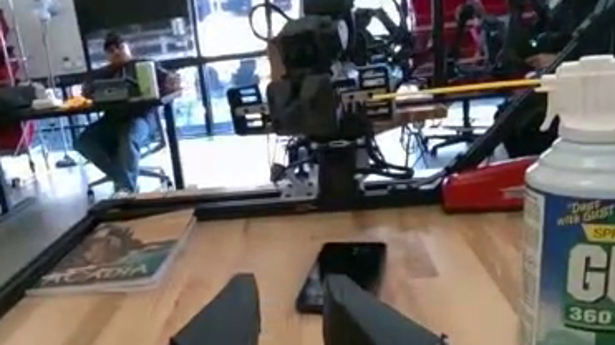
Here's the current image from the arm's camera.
The distance separating the bottle @ x=599, y=179 from the fingertips is 218 millimeters.
